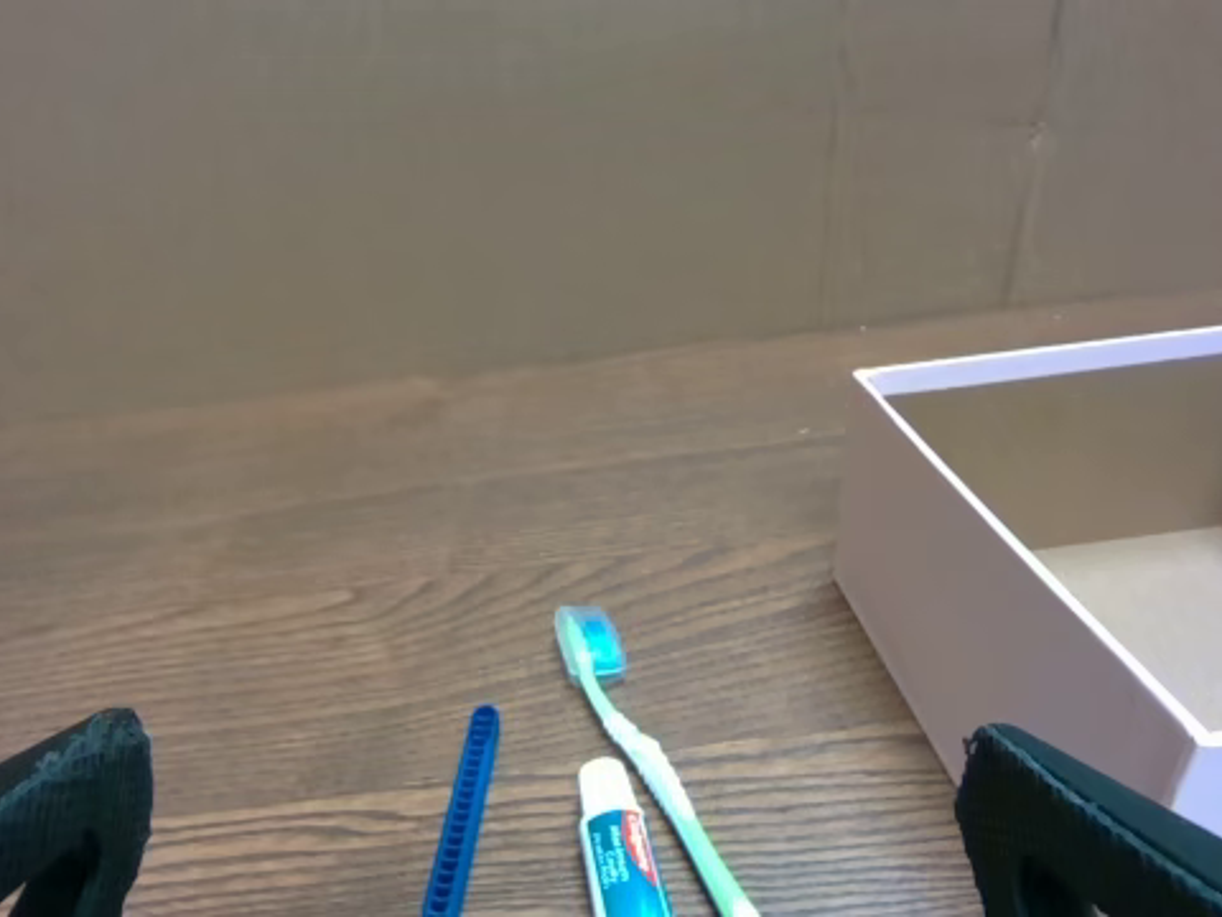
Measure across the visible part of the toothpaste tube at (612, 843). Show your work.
True size ≈ 2.0 cm
Edge pixels: (584, 851), (648, 833)
Apparent size = √((648 − 584)² + (851 − 833)²) = 66 px
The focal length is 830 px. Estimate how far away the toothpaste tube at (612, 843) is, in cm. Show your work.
Depth = focal length × true size / apparent size = 830 × 2.0 / 66 = 25.2 cm
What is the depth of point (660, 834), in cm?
27.1
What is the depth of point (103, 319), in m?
0.568
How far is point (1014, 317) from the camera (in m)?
0.609
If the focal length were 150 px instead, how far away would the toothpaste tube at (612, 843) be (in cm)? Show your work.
Depth = focal length × true size / apparent size = 150 × 2.0 / 66 = 4.5 cm
